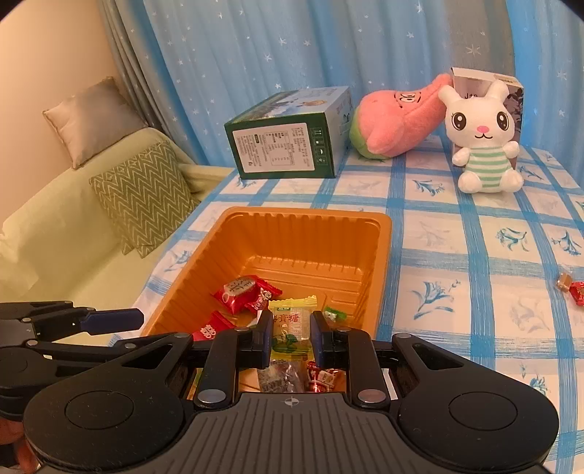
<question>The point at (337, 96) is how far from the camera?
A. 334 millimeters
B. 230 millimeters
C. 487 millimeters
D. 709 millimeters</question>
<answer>C</answer>
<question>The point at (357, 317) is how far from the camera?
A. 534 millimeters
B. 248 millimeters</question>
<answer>B</answer>
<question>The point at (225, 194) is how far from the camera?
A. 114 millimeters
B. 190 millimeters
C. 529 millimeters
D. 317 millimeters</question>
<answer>C</answer>
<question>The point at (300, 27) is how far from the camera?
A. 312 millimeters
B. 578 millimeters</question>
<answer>B</answer>
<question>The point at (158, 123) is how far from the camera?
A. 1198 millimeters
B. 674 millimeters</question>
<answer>A</answer>
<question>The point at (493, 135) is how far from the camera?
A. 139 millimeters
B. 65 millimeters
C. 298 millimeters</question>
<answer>C</answer>
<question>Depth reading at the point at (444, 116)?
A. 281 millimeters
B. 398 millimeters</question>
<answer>B</answer>
